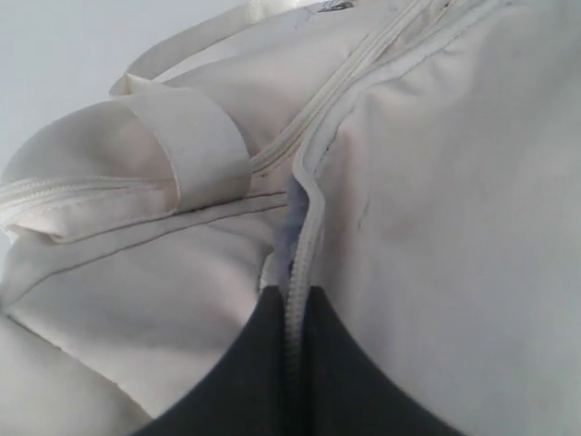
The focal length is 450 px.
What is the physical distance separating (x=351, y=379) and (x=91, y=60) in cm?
37.9

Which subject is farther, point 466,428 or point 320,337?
point 466,428

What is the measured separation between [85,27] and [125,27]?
3.2 cm

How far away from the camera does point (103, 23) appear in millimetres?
387

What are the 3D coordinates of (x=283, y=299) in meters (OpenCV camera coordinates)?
(-0.002, 0.019, 0.108)

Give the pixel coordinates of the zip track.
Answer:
[303,237]

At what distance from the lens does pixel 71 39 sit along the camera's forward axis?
0.374 m

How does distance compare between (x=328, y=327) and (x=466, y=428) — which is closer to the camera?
(x=328, y=327)

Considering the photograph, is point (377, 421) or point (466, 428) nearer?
point (377, 421)

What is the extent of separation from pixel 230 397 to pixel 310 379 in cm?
2.1

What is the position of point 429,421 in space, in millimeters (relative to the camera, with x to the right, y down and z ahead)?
(20, 28, 66)

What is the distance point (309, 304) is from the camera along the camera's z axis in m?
0.105

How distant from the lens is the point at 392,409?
2.69 inches

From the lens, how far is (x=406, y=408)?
0.069 meters

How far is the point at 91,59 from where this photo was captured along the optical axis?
1.230 ft

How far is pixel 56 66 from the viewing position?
0.364 metres

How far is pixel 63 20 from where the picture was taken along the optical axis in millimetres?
377
